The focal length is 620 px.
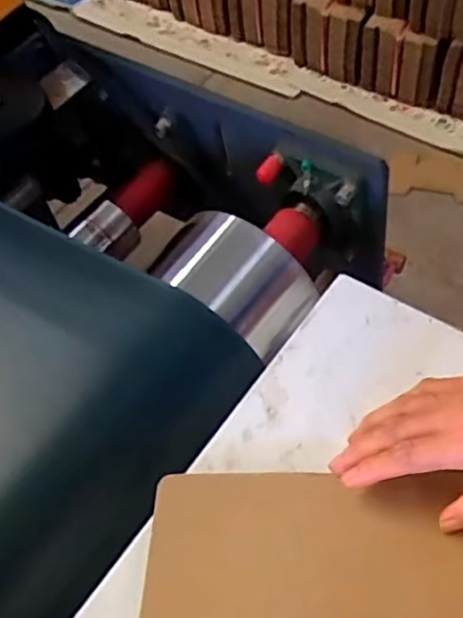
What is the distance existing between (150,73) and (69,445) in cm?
41.3

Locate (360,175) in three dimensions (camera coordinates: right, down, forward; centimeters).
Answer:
(12.7, -12.3, 62.1)

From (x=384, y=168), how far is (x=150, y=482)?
1.189ft

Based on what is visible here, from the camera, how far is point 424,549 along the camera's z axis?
36.8 centimetres

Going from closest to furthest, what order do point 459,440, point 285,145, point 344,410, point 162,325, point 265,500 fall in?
point 459,440 → point 265,500 → point 344,410 → point 162,325 → point 285,145

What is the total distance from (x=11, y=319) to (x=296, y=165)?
304 millimetres

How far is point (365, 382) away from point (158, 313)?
0.566 feet

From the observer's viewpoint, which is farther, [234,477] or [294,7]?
[294,7]

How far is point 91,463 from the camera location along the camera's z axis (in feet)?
1.58

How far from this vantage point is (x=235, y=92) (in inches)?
81.81

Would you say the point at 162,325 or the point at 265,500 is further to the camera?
the point at 162,325

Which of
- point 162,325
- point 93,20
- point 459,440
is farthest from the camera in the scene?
point 93,20

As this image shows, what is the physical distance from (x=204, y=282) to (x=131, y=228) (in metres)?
0.19

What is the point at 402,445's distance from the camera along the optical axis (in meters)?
0.36

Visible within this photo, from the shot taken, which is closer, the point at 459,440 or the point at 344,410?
the point at 459,440

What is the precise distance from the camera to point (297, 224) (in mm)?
654

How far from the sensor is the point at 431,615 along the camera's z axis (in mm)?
340

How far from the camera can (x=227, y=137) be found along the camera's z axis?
70.2 cm

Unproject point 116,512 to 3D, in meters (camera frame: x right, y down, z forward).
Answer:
(-0.084, 0.153, 0.464)

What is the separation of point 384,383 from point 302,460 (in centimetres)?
8.8

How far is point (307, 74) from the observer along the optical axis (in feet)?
6.77

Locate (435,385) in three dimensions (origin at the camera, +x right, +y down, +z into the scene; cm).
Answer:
(13.7, 5.1, 40.1)

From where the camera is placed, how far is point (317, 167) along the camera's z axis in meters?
0.64
